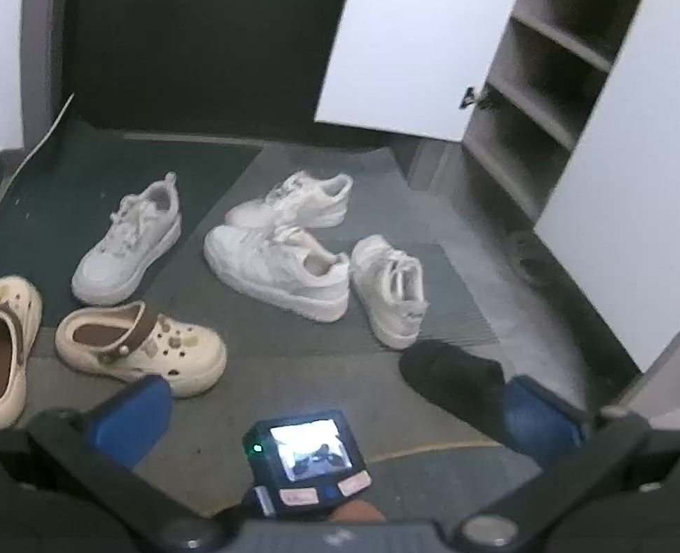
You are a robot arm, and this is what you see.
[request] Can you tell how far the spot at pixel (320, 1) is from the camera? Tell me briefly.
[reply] 1.080 m or so.
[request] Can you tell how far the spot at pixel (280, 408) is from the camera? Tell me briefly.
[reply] 0.734 m or so.
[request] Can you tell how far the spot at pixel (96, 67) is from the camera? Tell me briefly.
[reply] 1.053 m or so.
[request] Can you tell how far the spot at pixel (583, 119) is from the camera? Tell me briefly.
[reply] 1.024 m or so.
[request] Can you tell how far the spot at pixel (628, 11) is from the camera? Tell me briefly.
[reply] 1.006 m or so.
